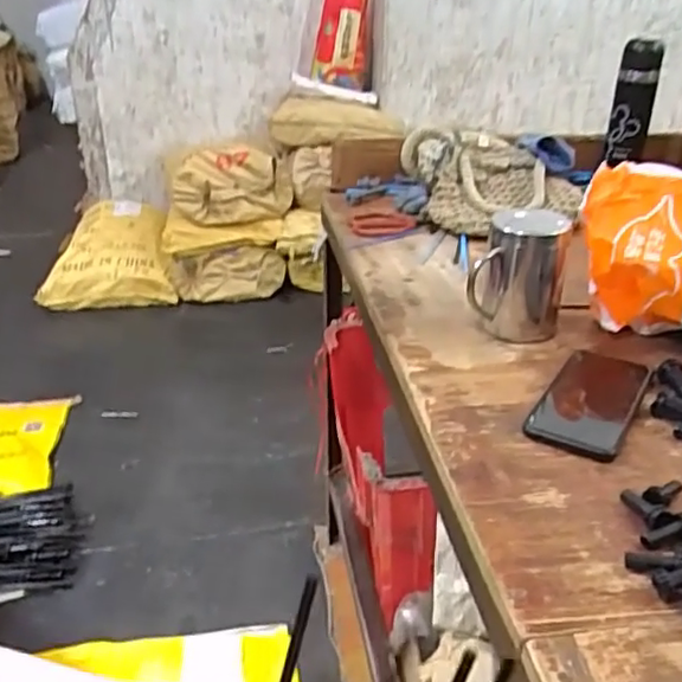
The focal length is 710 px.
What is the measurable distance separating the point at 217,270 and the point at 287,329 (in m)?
0.371

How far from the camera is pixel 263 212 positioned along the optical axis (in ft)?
7.485

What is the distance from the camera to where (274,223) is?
2.285 metres

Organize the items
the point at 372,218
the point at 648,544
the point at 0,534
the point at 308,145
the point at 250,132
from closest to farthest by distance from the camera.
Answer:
the point at 648,544 < the point at 372,218 < the point at 0,534 < the point at 308,145 < the point at 250,132

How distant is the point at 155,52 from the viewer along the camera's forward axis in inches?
99.69

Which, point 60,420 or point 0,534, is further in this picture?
point 60,420

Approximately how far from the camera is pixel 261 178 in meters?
2.243

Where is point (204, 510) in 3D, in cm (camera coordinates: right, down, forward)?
(-30.2, 37.6, 157.4)

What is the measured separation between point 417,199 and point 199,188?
1303 mm

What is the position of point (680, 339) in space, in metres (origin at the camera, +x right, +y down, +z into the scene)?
(0.337, -0.002, 0.707)

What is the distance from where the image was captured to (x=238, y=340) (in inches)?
85.69

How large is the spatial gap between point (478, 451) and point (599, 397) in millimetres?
220

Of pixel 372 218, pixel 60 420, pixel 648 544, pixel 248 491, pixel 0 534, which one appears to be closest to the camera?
pixel 648 544

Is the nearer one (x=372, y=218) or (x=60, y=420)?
(x=372, y=218)

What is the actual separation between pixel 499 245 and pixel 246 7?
211.9 cm

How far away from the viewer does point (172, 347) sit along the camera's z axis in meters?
2.232

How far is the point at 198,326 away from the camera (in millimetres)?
2295

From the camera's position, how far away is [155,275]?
233.8 centimetres

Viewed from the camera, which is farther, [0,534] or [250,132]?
[250,132]

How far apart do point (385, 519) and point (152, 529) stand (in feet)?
2.427

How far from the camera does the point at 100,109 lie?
2.425m

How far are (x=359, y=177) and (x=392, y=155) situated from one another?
0.217 feet

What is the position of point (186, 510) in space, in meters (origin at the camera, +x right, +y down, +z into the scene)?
(-0.342, 0.376, 1.577)
